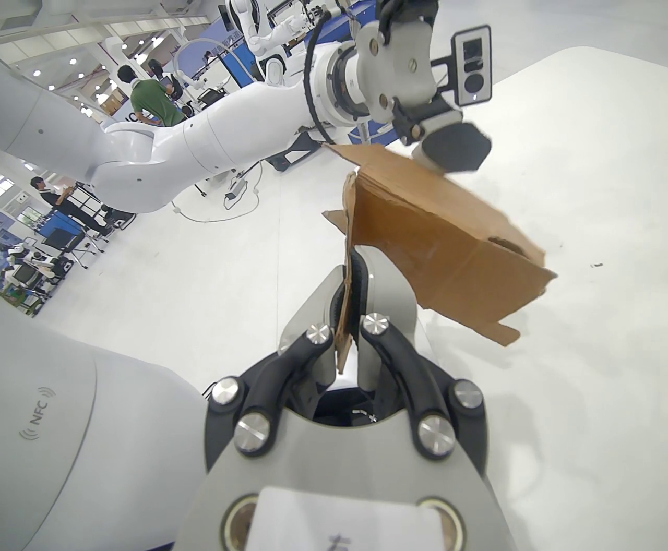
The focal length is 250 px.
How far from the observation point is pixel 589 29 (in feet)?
5.541

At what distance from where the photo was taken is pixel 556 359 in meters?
0.242

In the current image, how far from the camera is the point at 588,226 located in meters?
0.299

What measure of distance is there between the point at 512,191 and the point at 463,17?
159.88 inches

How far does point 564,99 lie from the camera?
43.8 centimetres

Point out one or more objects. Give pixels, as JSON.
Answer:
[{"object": "carton", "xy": [443, 235]}]

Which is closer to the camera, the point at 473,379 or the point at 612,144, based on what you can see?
the point at 473,379

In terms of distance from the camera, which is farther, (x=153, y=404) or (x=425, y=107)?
(x=153, y=404)

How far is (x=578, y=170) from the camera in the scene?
0.347 metres

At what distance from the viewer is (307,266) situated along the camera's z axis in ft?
4.714

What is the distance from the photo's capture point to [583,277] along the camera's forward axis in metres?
0.271

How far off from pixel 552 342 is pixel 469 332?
0.256ft

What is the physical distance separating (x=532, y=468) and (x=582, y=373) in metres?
0.099

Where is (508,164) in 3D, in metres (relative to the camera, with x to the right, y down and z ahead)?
(0.274, -0.163, 0.410)

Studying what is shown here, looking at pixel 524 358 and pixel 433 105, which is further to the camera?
pixel 524 358

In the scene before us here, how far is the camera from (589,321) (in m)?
0.246

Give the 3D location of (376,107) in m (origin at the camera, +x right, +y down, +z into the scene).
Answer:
(0.030, -0.141, 0.225)

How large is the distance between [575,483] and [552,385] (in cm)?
8.0
